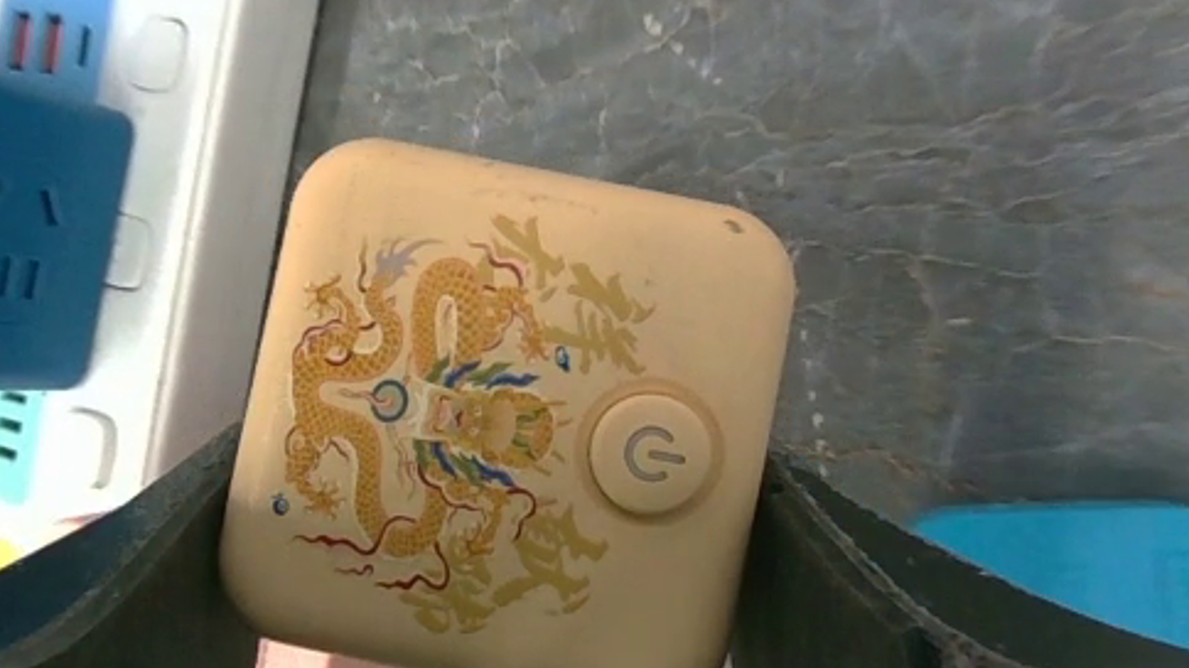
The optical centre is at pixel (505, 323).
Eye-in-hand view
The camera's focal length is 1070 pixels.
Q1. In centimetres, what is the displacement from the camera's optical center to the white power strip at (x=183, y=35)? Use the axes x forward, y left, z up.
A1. (21.6, 6.6, 5.9)

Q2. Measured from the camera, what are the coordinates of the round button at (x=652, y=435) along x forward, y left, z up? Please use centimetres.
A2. (10.9, -1.5, -1.2)

